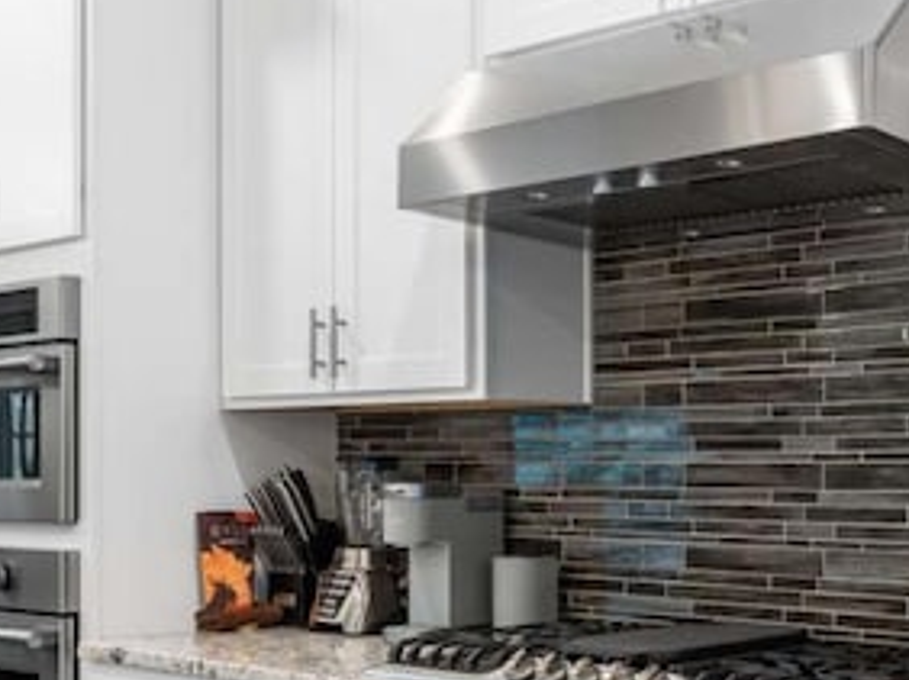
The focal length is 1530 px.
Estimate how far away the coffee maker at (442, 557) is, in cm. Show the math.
Edges: (430, 484), (430, 630)
Physical span: about 29.2 cm
Span in pixels = 630 - 484 = 146 px
Depth = focal length * physical span / span in pixels = 1530 * 29.2 / 146 = 306.0 cm
